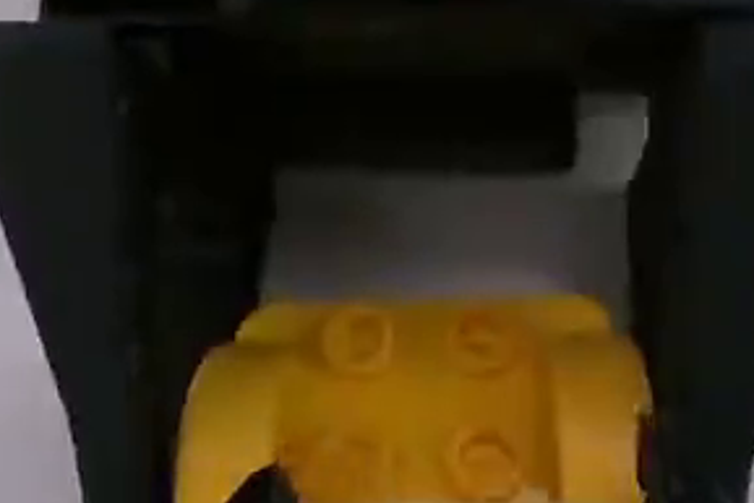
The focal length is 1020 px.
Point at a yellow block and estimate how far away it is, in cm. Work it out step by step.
Position in the image: (382, 400)
Edges: (181, 430), (647, 398)
Apparent size = √((647 - 181)² + (430 - 398)²) = 467 px
Physical size ≈ 5.1 cm
Distance from the camera = focal length · physical size / apparent size = 1020 · 5.1 / 467 = 11.1 cm
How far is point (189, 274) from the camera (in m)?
0.128
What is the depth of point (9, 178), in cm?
11.3
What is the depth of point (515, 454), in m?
0.116
